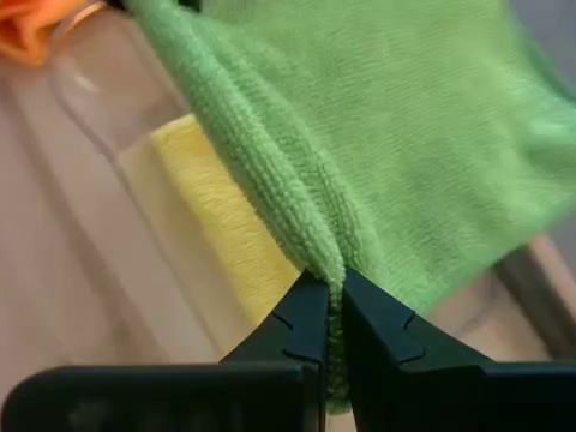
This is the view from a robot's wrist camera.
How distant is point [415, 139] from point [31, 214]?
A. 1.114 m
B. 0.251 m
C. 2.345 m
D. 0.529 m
B. 0.251 m
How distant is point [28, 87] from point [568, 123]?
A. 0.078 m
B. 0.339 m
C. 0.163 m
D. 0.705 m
B. 0.339 m
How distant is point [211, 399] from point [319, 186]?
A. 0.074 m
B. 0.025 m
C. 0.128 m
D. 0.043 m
A. 0.074 m
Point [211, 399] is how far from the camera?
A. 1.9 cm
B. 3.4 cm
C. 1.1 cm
B. 3.4 cm
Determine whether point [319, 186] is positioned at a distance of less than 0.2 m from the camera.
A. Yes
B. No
A. Yes
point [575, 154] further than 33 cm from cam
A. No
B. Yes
A. No
